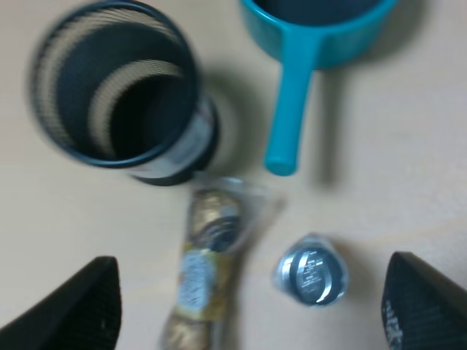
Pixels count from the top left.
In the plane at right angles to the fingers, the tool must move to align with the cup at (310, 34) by 2 inches right and 2 inches up.
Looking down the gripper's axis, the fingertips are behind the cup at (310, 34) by 7 inches.
